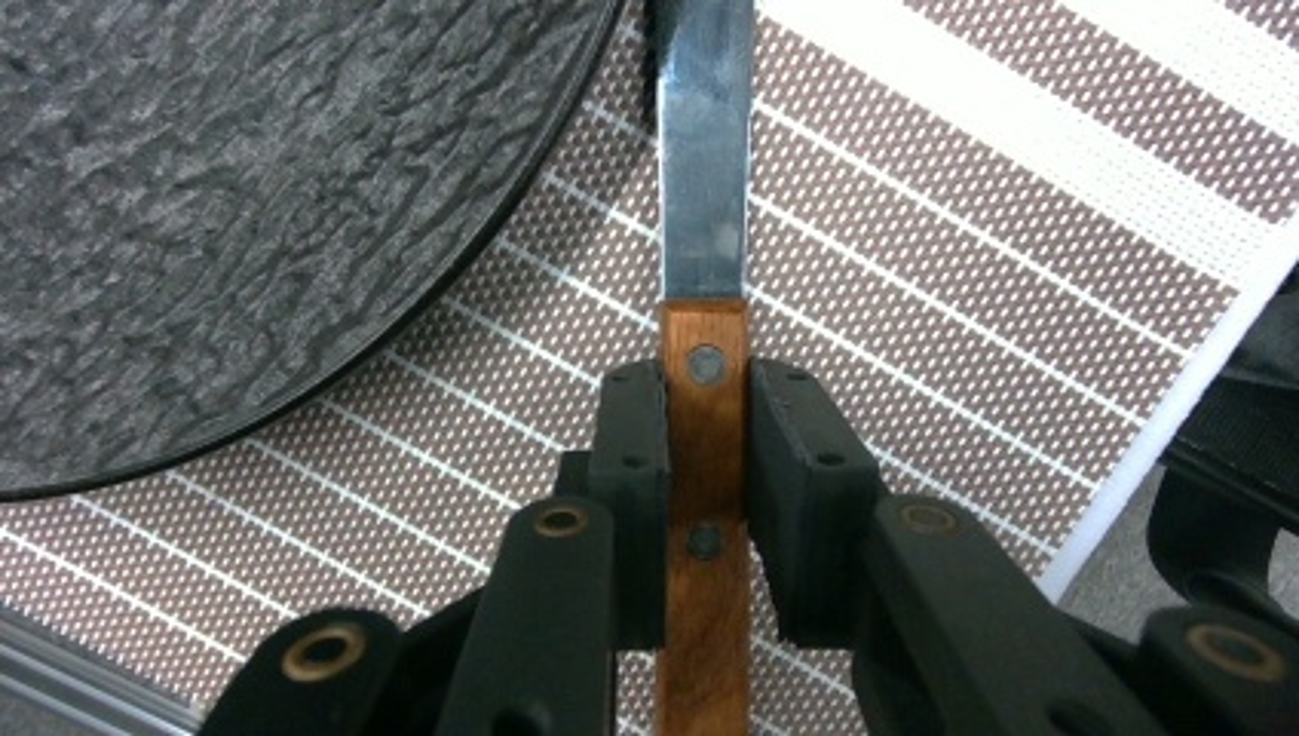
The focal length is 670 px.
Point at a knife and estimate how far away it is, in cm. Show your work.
Position in the image: (700, 651)
Edge pixels: (666, 367), (746, 367)
Span in the image = 746 - 666 = 80 px
True span: about 1.0 cm
Depth = focal length * true span / span in the image = 670 * 1.0 / 80 = 8.4 cm
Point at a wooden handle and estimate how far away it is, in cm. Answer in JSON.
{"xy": [700, 706], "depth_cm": 9.4}
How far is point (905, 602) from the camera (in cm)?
6.2
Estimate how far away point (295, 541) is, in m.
0.112
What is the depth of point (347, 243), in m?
0.092
